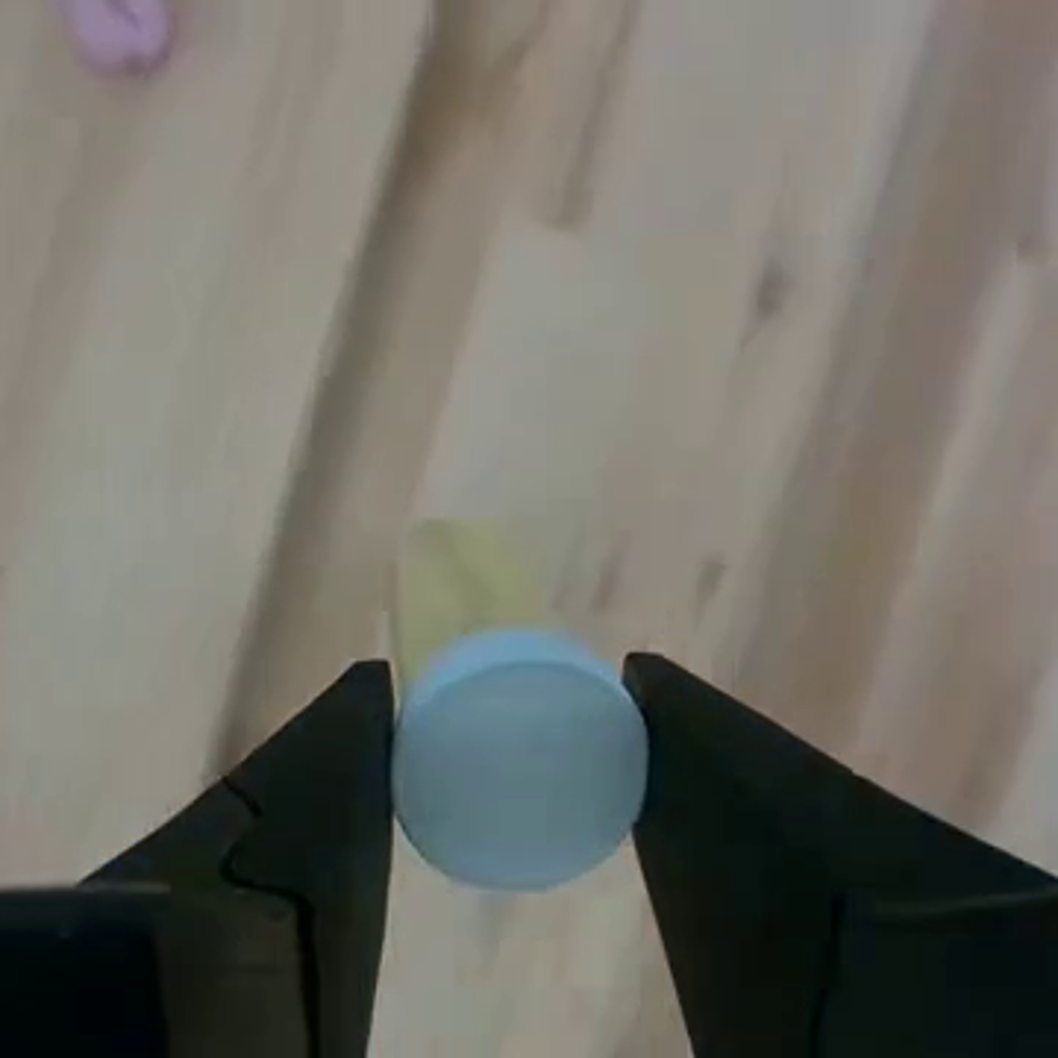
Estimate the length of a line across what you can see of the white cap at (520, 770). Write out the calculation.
Actual size: about 2.6 cm
Edges: (520, 630), (520, 889)
Size in the image = 889 - 630 = 259 px
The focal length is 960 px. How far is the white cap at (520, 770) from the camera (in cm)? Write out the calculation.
Distance = focal length * actual size / size in the image = 960 * 2.6 / 259 = 9.6 cm
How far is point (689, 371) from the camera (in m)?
0.25
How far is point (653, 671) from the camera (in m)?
0.10
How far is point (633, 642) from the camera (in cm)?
25.2
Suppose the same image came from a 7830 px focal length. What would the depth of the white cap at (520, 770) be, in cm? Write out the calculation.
Distance = focal length * actual size / size in the image = 7830 * 2.6 / 259 = 78.6 cm
